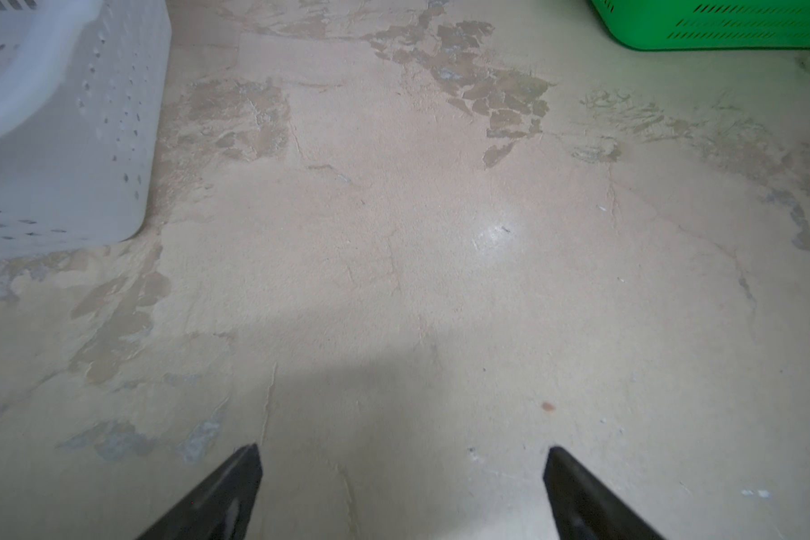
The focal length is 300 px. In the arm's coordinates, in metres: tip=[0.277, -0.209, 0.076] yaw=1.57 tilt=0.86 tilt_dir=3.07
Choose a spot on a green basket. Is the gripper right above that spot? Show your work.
Green basket: pixel (649, 25)
Going straight down, the gripper lands at: (390, 419)
Gap right in the picture ≈ 0.237 m
Gap up in the picture ≈ 0.305 m
Picture right, in the arm's axes = (cos(yaw), sin(yaw)) = (cos(1.57), sin(1.57)) = (0.001, 1.000)
Picture up, in the arm's axes = (-sin(yaw), cos(yaw)) = (-1.000, 0.001)
Move = gap right * picture right + gap up * picture up = 0.237 * (0.001, 1.000) + 0.305 * (-1.000, 0.001) = (-0.305, 0.237) m
New position = tip + move = (0.277, -0.209) + (-0.305, 0.237) = (-0.028, 0.028) m
Length of the move = sqrt((-0.305)^2 + 0.237^2) = 0.386 m
Lined up (within 0.02 m)? 0.386 >= 0.02, so no
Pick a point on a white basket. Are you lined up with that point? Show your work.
White basket: pixel (70, 32)
Going straight down, the gripper lands at: (390, 419)
Gap right in the picture ≈ -0.112 m
Gap up in the picture ≈ 0.116 m
Picture right, in the arm's axes = (cos(yaw), sin(yaw)) = (cos(1.57), sin(1.57)) = (0.001, 1.000)
Picture up, in the arm's axes = (-sin(yaw), cos(yaw)) = (-1.000, 0.001)
Move = gap right * picture right + gap up * picture up = -0.112 * (0.001, 1.000) + 0.116 * (-1.000, 0.001) = (-0.116, -0.112) m
New position = tip + move = (0.277, -0.209) + (-0.116, -0.112) = (0.161, -0.321) m
Length of the move = sqrt((-0.116)^2 + (-0.112)^2) = 0.161 m
Lined up (within 0.02 m)? 0.161 >= 0.02, so no
